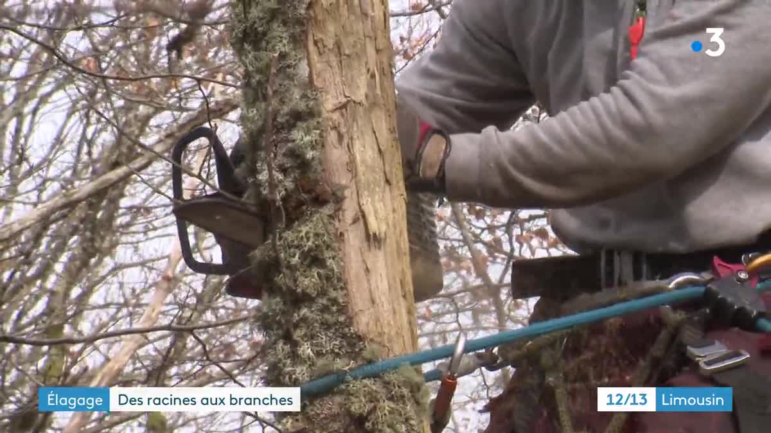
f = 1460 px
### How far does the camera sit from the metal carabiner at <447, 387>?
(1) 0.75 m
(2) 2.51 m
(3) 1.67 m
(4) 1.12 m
3

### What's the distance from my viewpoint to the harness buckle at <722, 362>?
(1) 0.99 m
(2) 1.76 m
2

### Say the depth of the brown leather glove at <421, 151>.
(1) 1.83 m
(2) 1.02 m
1

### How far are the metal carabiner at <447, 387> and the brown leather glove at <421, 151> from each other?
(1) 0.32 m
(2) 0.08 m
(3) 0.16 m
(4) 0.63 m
1

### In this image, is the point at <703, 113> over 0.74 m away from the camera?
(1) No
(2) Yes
2

